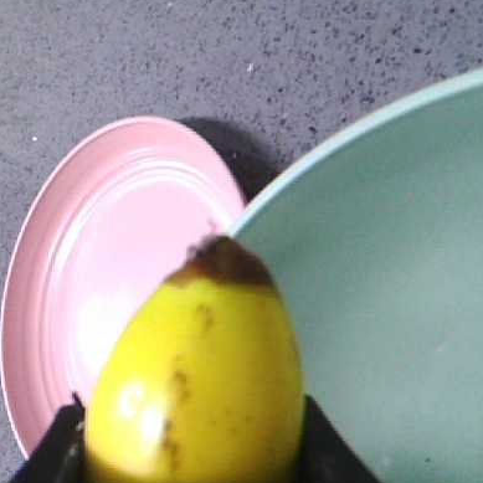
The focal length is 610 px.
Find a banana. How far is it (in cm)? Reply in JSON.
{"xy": [194, 419], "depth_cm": 8.2}
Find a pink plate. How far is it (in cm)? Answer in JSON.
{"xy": [144, 186], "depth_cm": 32.8}
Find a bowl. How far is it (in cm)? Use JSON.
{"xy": [402, 239], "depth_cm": 16.3}
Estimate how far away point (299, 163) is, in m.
0.146
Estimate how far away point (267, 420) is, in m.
0.085
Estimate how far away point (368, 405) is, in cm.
19.2
